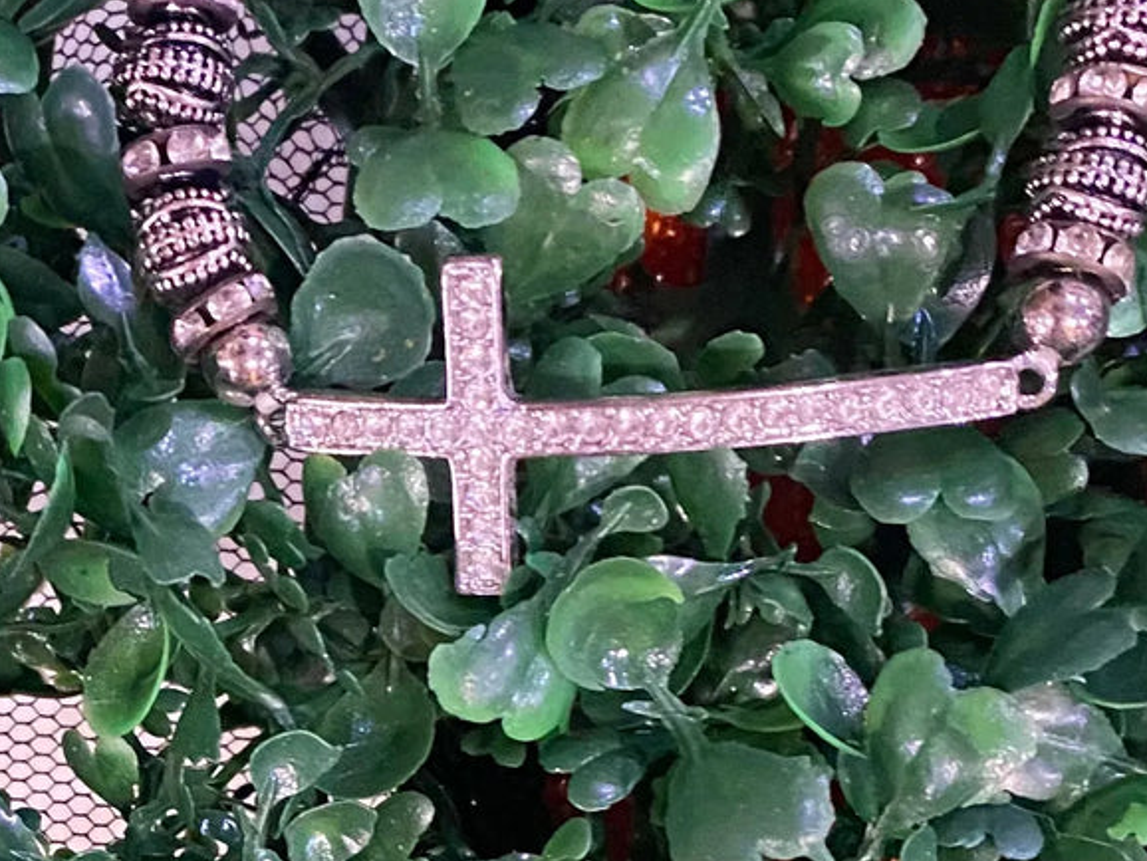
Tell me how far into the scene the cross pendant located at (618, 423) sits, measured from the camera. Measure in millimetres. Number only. 167
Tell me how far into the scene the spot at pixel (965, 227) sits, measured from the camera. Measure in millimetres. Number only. 178
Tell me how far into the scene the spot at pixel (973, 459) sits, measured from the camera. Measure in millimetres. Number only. 171
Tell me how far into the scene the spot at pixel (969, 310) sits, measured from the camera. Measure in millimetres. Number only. 177
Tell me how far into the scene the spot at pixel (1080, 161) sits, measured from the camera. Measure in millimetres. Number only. 170
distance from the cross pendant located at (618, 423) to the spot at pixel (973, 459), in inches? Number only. 0.9
